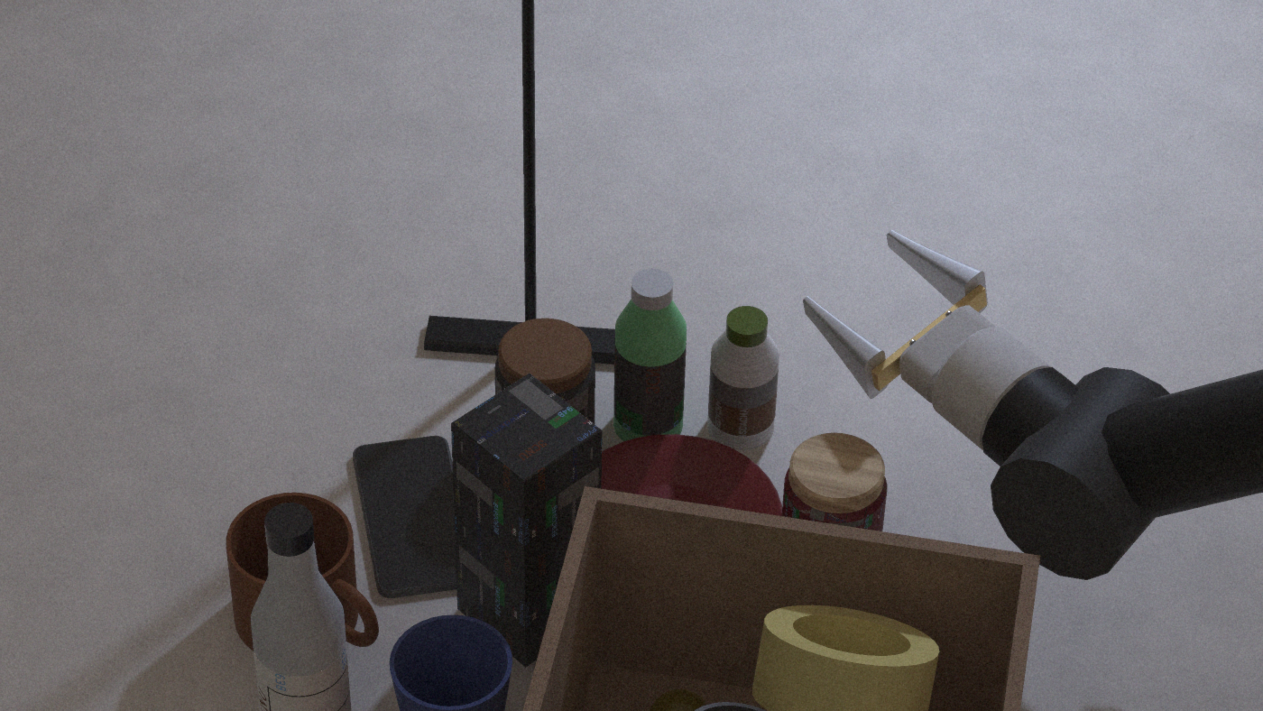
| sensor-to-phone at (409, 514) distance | 7.4 feet |
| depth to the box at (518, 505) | 6.7 feet |
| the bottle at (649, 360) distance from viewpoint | 7.3 feet |
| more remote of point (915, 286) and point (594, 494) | Point (915, 286) |
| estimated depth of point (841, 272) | 8.0 feet |
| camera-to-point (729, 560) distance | 6.7 feet |
